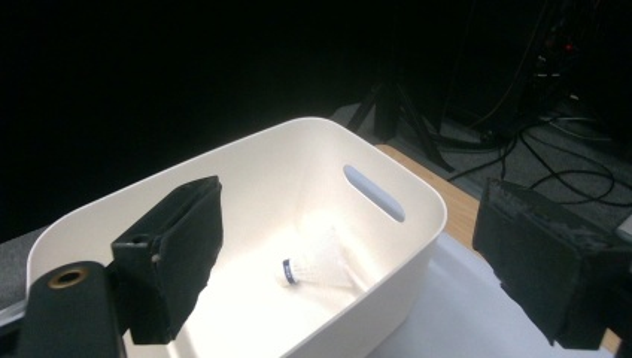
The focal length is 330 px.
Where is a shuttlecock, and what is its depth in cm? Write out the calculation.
Position in the image: (316, 264)
Endpoints: (277, 281), (343, 257)
Size in pixels = √((343 − 277)² + (281 − 257)²) = 70 px
Physical size ≈ 7.6 cm
Distance = focal length × physical size / size in pixels = 330 × 7.6 / 70 = 35.8 cm
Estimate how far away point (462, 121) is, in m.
1.495
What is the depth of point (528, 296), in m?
0.073
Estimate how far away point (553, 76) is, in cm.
146.0
